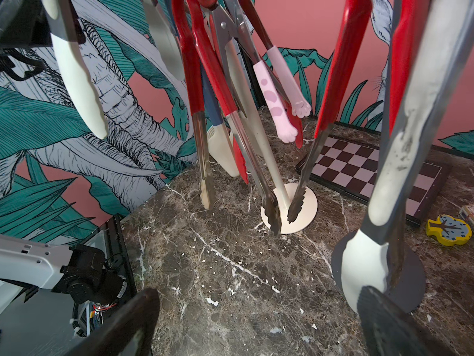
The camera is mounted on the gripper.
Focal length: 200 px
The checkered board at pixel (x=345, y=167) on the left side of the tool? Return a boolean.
False
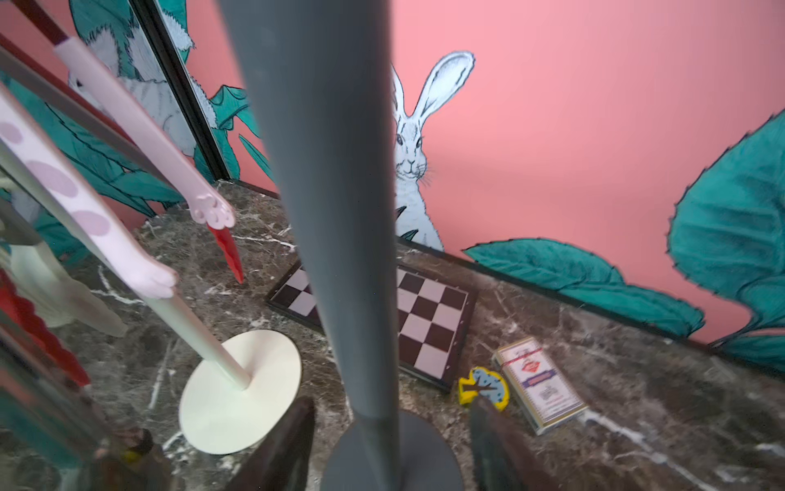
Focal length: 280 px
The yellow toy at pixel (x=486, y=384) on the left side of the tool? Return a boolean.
False
